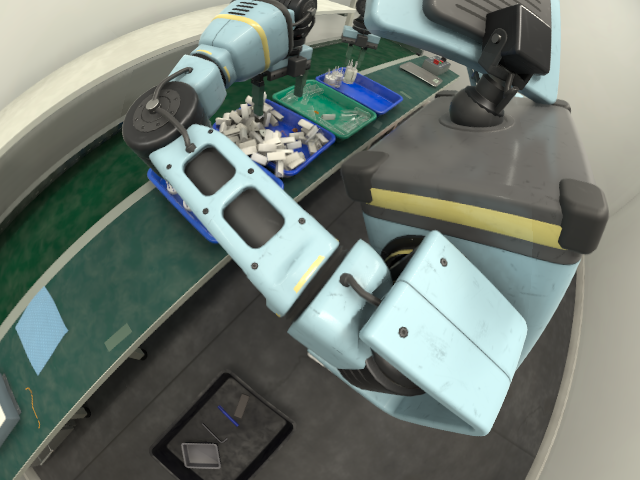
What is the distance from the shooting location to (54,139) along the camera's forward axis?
0.563 m

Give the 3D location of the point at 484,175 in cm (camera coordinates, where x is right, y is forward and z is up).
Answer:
(13.0, 18.2, 5.1)

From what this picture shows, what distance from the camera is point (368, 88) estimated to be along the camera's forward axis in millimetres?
964

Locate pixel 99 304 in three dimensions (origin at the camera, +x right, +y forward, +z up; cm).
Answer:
(-45.6, 41.9, -13.3)

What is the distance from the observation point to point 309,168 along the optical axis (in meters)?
0.687

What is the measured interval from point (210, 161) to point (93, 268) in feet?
1.543

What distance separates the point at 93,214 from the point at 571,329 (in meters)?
2.954

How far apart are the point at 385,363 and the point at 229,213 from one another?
0.177 meters

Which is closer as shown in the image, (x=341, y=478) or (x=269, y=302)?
(x=269, y=302)

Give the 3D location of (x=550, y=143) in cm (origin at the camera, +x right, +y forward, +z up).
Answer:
(23.3, 19.1, 9.7)

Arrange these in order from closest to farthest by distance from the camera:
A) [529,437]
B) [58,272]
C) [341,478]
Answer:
1. [58,272]
2. [341,478]
3. [529,437]

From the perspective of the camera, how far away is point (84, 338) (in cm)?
37.6

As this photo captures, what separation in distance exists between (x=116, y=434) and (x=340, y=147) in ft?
5.038

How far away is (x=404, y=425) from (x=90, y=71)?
1.699m

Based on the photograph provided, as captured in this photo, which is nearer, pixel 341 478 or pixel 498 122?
pixel 498 122

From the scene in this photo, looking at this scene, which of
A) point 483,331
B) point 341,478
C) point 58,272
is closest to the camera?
point 483,331

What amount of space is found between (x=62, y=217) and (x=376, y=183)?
78.1 cm

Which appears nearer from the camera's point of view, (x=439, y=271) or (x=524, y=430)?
(x=439, y=271)

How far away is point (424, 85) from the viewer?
3.701 ft

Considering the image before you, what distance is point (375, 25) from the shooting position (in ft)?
0.709

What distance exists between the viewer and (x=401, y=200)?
0.232 metres

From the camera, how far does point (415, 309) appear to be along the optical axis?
0.159 meters

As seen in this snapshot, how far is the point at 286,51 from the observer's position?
341 mm
